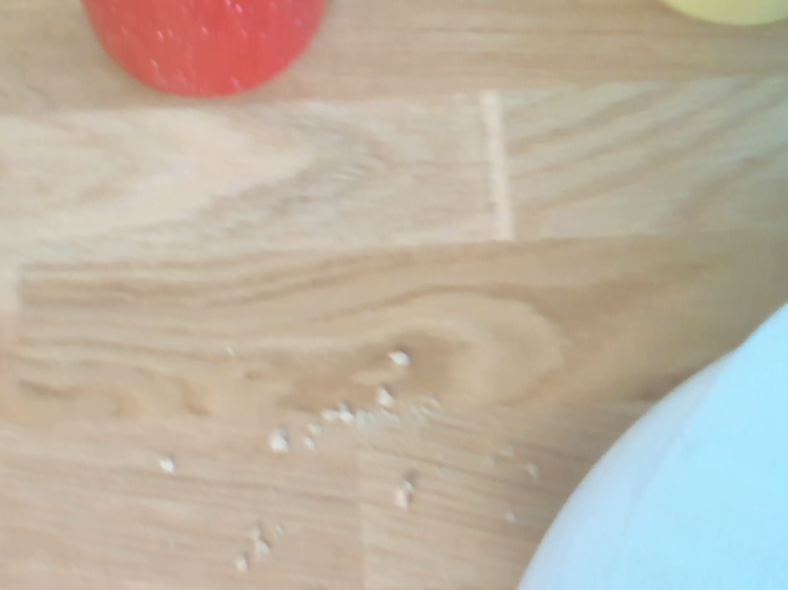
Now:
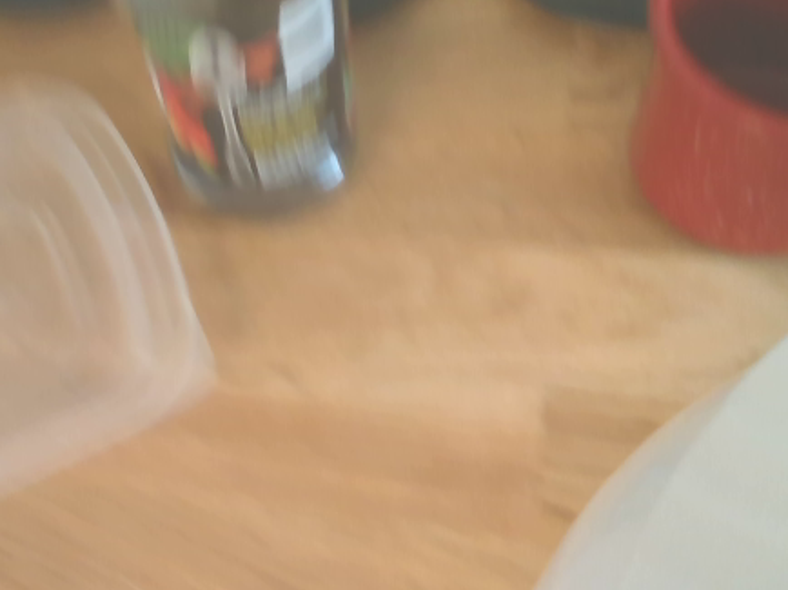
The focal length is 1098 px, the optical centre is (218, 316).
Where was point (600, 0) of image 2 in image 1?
out of view
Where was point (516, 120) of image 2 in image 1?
out of view
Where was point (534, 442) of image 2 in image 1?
[12, 320]
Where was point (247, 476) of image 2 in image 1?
out of view
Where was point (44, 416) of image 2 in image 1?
out of view
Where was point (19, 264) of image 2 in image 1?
out of view
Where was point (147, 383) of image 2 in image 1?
out of view
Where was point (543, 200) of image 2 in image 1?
[13, 62]
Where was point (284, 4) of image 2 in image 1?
out of view
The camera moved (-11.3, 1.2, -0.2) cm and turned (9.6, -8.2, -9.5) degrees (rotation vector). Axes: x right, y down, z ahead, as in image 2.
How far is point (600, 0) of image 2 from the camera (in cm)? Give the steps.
Match in image 1: out of view, so can't triangulate
Estimated depth ≈ 39.2 cm
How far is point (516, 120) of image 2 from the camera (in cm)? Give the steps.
Match in image 1: out of view, so can't triangulate
Estimated depth ≈ 38.5 cm
